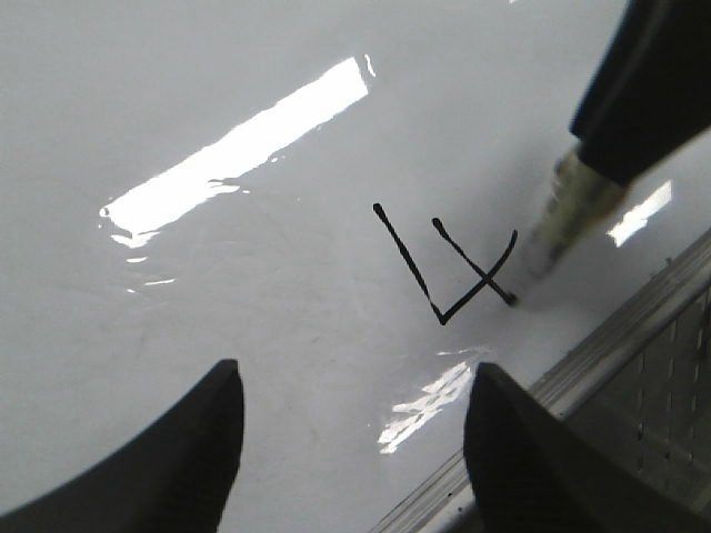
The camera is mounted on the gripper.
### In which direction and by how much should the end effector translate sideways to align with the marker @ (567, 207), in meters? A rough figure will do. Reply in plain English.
Relative to the jaws, the side-to-side position of the marker @ (567, 207) is 0.08 m right.

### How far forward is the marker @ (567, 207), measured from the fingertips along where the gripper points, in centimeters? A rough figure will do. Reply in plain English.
Depth-wise, along the approach, the marker @ (567, 207) lies in front of the fingers by 11 cm.

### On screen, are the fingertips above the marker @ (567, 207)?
No.

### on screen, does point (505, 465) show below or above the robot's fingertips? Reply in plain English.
Point (505, 465) appears below the robot's fingertips in the shot.

